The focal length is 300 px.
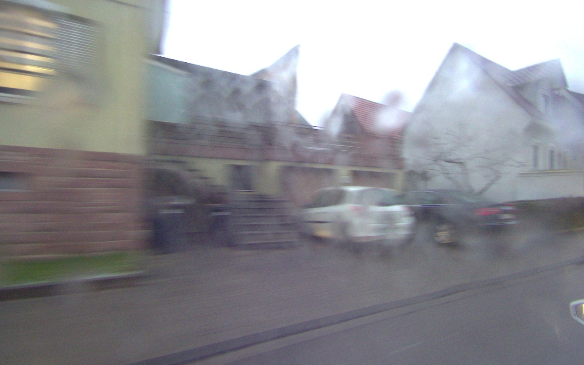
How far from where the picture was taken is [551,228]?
10046mm

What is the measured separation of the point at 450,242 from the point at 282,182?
521 cm

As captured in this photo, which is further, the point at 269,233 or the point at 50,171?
the point at 269,233

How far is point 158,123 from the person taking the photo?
8856mm

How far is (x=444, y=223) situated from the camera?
25.2ft

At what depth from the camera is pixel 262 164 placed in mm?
10036

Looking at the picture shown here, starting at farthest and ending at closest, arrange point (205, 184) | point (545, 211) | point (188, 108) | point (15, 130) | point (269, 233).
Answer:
point (545, 211) → point (188, 108) → point (205, 184) → point (269, 233) → point (15, 130)

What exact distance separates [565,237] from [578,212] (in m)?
3.29

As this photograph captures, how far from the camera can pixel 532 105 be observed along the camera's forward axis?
15.9 m

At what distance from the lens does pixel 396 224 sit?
21.8 ft

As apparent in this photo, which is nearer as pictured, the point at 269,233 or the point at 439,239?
the point at 269,233

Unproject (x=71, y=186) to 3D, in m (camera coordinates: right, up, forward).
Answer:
(-3.99, -0.03, 5.37)

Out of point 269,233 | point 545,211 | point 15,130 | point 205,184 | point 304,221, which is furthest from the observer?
point 545,211

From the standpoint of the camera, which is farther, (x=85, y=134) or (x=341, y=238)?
(x=341, y=238)

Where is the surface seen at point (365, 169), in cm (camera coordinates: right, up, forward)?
(274, 56, 1153)

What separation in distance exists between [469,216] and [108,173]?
790 cm

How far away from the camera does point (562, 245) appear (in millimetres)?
7639

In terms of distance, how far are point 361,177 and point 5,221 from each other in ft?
32.5

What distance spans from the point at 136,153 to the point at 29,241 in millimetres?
2223

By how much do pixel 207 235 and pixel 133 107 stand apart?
10.6 feet

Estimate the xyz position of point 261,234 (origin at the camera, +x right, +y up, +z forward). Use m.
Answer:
(-0.78, -1.15, 7.17)

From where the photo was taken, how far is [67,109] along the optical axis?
5.40 m

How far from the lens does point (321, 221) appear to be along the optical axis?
24.9 feet
